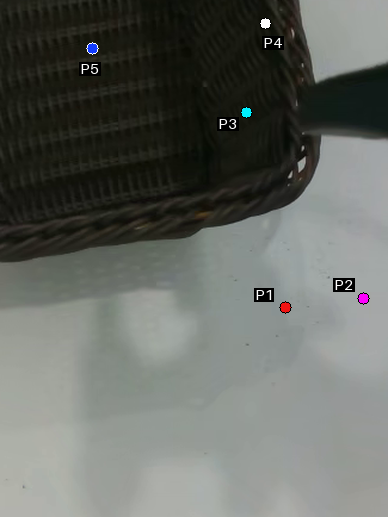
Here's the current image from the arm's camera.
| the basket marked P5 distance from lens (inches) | 17.0 |
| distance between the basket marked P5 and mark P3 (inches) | 4.4 |
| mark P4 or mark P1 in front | mark P4 |
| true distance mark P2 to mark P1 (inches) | 1.8 |
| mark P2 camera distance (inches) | 16.9 |
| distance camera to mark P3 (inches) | 14.9 |
